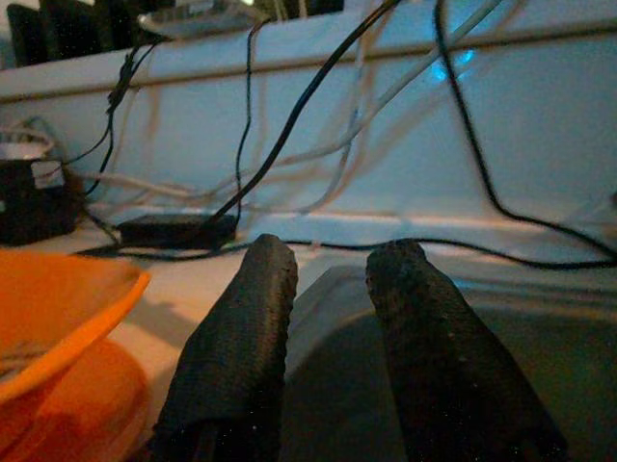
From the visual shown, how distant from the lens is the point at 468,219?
36.6 centimetres

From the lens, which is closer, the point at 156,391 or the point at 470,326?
the point at 470,326

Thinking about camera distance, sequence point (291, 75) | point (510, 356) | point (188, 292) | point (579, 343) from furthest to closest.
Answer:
point (291, 75) → point (188, 292) → point (579, 343) → point (510, 356)

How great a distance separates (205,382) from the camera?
57mm

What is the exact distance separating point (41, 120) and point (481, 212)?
2.006 ft

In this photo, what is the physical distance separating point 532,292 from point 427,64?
0.190 metres

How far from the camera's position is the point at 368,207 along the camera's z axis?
1.334 ft

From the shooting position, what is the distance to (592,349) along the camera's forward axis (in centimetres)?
26.7

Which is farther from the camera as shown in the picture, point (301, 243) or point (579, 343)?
point (301, 243)

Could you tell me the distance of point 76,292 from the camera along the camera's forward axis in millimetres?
206

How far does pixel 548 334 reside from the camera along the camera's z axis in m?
0.275

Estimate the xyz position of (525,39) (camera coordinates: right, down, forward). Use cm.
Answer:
(17.7, -15.1, 30.9)

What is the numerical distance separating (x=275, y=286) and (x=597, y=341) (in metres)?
0.288

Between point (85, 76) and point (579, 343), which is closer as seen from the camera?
point (579, 343)

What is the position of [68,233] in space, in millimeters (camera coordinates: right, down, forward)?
(-329, 10, 528)

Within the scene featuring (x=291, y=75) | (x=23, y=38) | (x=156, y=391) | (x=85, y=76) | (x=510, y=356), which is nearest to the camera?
(x=510, y=356)

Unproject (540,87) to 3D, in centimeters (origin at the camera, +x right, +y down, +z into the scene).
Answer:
(19.3, -11.5, 31.5)

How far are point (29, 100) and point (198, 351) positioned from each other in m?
0.672

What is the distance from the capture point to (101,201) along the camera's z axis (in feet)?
1.782

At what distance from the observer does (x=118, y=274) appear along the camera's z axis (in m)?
0.198

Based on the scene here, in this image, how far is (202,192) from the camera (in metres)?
0.464

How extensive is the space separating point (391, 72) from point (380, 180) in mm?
103

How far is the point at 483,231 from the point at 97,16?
1.900 ft
